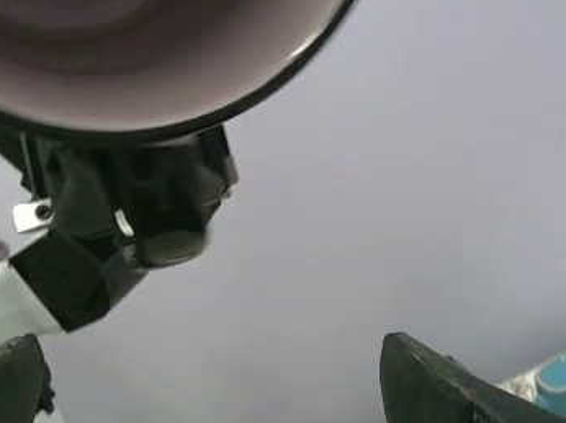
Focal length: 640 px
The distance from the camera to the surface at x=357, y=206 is 795 millimeters.
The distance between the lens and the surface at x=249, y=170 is 782 millimeters.
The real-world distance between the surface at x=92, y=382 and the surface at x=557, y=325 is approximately 618 millimeters.
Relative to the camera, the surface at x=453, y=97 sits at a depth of 767 millimeters.
